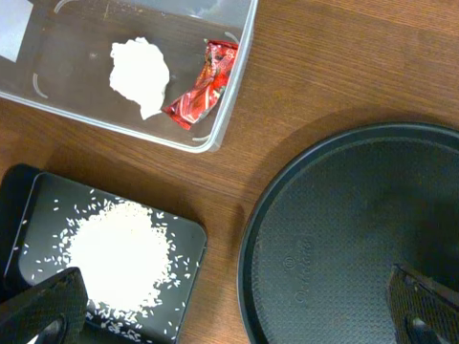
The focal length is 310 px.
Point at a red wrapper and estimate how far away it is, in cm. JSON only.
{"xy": [205, 88], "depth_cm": 37.0}
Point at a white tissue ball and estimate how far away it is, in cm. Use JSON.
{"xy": [140, 74], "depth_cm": 38.7}
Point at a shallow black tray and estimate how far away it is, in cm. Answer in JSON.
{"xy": [10, 220], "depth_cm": 40.5}
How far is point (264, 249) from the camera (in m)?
0.381
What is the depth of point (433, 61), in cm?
37.6
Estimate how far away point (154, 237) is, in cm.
39.5
